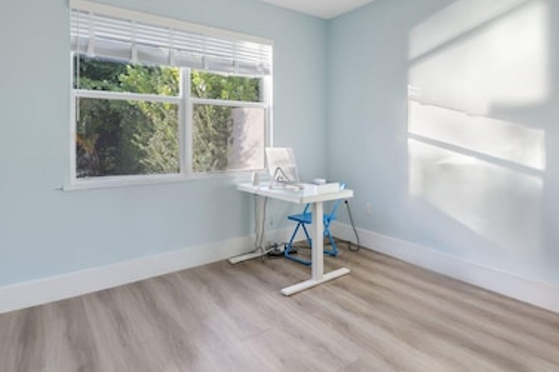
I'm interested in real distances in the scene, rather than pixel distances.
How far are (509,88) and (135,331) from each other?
3176 millimetres

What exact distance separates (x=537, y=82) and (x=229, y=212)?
306 cm

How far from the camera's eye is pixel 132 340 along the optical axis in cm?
263

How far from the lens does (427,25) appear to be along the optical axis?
3.06 meters

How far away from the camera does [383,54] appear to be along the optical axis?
3.58m

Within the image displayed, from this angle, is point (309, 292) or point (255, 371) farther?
point (309, 292)

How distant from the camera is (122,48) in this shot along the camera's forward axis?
128 inches

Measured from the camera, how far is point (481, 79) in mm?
2661

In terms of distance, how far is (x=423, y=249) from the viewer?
3.38 meters

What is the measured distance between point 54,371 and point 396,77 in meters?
3.36

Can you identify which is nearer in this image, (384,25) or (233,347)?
(233,347)

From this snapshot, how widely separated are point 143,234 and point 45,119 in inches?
47.1

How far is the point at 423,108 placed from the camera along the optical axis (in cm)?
322

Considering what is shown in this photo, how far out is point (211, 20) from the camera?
3.61 meters

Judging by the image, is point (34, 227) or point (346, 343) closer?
point (346, 343)

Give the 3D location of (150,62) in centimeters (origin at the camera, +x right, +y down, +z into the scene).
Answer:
(-110, -113, 339)

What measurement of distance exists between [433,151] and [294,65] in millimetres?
1945

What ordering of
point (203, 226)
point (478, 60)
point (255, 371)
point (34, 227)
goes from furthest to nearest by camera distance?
1. point (203, 226)
2. point (34, 227)
3. point (478, 60)
4. point (255, 371)

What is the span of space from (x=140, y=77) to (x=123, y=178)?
0.90 meters

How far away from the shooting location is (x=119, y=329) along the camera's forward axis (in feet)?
9.09

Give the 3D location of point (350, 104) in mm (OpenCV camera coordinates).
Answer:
(868, -973, 4083)

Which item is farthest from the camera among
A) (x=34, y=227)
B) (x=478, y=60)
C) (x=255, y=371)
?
(x=34, y=227)

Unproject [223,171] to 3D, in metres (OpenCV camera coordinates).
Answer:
(-0.53, -0.19, 3.96)
